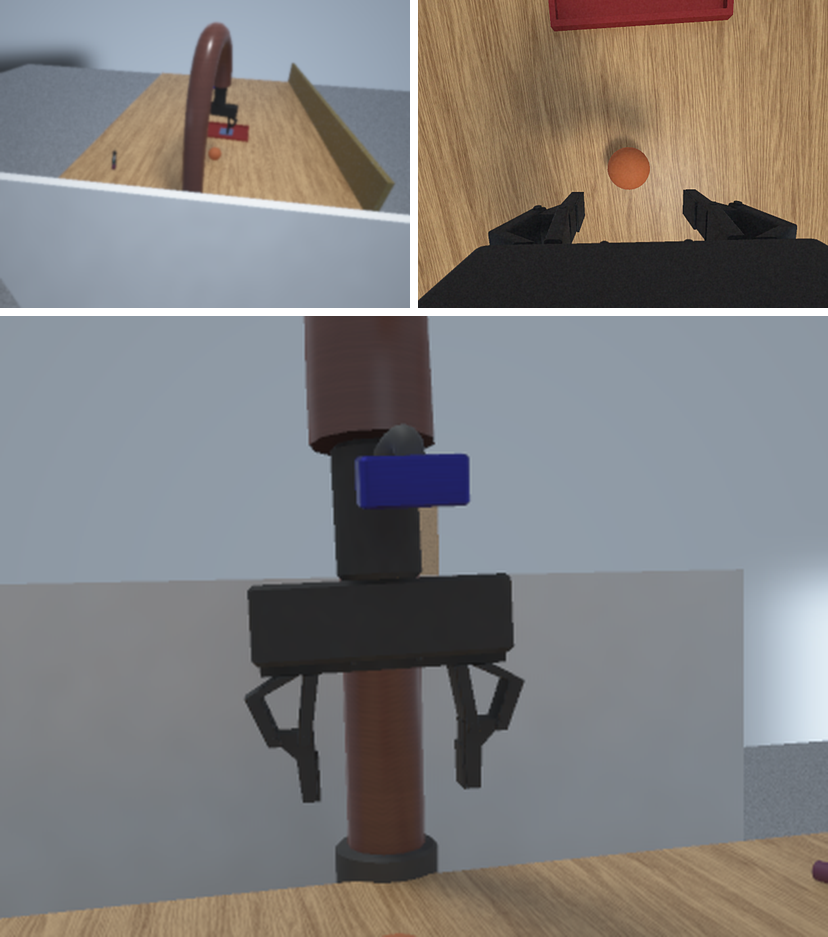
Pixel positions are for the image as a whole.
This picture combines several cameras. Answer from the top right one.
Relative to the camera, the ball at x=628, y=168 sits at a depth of 231 mm.
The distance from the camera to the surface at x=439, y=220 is 302 mm.
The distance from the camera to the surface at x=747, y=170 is 286 mm.
